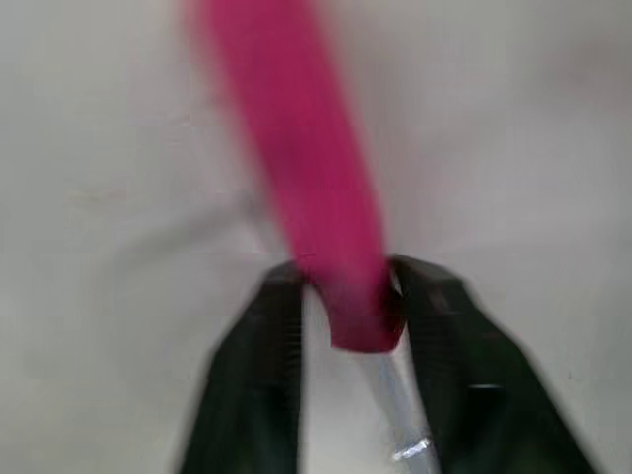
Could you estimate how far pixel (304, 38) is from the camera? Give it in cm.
6.8 centimeters

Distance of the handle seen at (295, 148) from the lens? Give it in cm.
7.6 centimeters

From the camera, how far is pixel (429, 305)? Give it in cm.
7.2 centimeters

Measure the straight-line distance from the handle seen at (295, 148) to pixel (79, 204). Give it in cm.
5.3 centimeters

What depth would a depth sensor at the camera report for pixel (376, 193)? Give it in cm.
8.6 centimeters

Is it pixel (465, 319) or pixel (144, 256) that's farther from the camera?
Pixel (144, 256)

